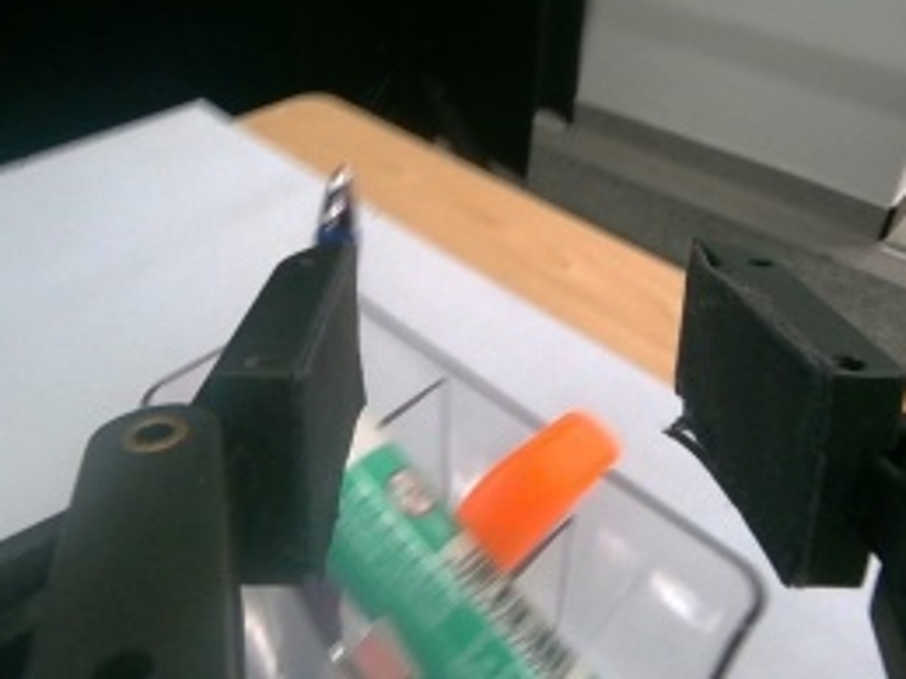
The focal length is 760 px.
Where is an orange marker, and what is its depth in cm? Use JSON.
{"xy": [529, 491], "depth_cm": 14.7}
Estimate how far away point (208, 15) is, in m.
1.26
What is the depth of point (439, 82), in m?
1.46
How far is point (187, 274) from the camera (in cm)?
38.0
